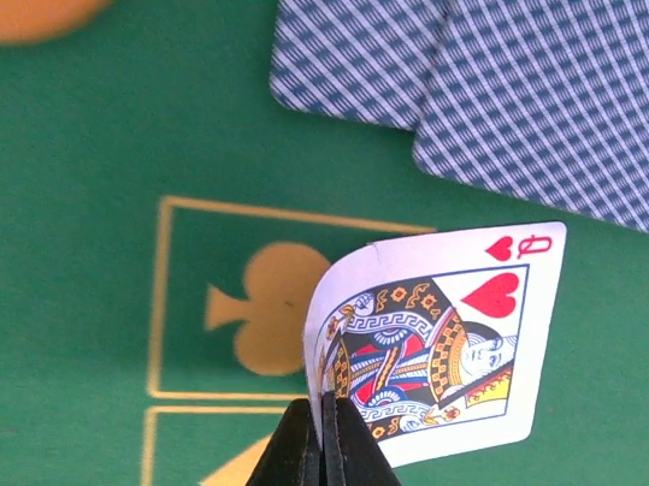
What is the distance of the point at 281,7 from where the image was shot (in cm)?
7.7

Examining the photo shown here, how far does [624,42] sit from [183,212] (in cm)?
9.0

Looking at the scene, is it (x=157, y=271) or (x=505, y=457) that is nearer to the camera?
(x=157, y=271)

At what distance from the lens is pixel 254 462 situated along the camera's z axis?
107 millimetres

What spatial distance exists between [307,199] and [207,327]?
3.3cm

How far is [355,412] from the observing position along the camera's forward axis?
0.274 feet

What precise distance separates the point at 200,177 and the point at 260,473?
50 mm

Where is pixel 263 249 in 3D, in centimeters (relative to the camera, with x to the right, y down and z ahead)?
(-1.2, 0.1, 9.1)

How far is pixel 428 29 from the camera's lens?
8.3 centimetres

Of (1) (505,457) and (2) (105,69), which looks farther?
(1) (505,457)

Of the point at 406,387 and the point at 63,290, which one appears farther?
the point at 406,387

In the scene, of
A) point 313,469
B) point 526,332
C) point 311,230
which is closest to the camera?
point 313,469

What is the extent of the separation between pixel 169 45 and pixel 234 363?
0.06m

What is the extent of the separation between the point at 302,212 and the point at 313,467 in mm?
45

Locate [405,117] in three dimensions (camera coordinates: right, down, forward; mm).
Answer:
(15, -23, 87)

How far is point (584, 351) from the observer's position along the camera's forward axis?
121 millimetres

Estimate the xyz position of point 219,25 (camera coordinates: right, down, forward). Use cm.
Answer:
(-1.7, -3.5, 7.7)

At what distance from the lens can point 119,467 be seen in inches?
3.90

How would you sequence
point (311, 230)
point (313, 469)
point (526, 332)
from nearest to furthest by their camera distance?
1. point (313, 469)
2. point (311, 230)
3. point (526, 332)

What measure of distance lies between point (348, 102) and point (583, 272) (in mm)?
71

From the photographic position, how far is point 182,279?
8.9 cm

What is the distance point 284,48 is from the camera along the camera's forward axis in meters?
0.08

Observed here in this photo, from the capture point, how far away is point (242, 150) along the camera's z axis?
0.276ft
